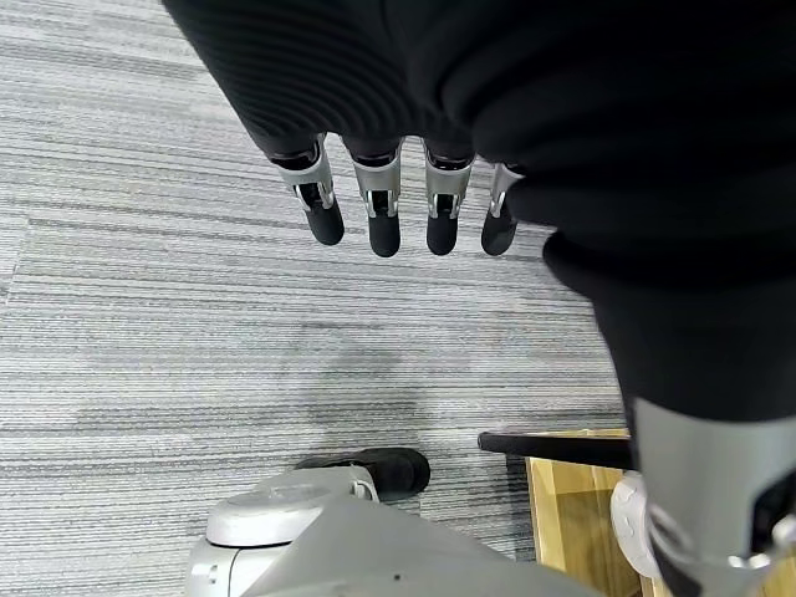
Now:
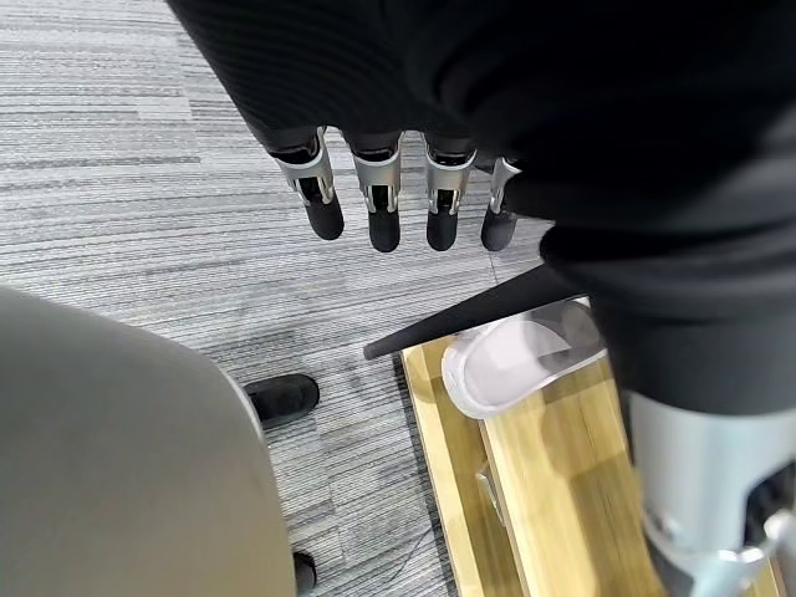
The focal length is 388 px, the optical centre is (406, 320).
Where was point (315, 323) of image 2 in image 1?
[435, 401]
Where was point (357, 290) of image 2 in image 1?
[480, 374]
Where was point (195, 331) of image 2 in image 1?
[328, 387]
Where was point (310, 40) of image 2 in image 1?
on the gripper
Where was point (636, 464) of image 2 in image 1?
on the gripper
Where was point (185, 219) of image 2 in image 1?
[341, 283]
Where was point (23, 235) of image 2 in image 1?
[211, 278]
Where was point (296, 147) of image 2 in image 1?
on the gripper
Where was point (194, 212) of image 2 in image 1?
[349, 277]
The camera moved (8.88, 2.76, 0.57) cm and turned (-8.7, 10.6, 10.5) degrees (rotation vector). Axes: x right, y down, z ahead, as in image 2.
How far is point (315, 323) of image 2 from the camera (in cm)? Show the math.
In image 1: (435, 401)
Lens distortion: small
Corrected for the turn = (435, 401) rotated by (8.7, -10.6, -10.5) degrees = (372, 341)
Shift in x = 372 - 315 = 57 px
Pixels from centre = 372 - 406 = -34 px
Depth = (focal length · move right - pixels from centre · move ahead) / shift = (388 · 8.88 - (-34) · 0.57) / 57 = (3445.44 - (-19.38)) / 57 = 3464.82 / 57 = 60.8 cm
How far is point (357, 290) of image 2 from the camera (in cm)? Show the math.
In image 1: (480, 374)
Lens distortion: small
Corrected for the turn = (480, 374) rotated by (8.7, -10.6, -10.5) degrees = (410, 307)
Shift in x = 410 - 357 = 53 px
Pixels from centre = 410 - 406 = 4 px
Depth = (focal length · move right - pixels from centre · move ahead) / shift = (388 · 8.88 - 4 · 0.57) / 53 = (3445.44 - 2.28) / 53 = 3443.16 / 53 = 65.0 cm
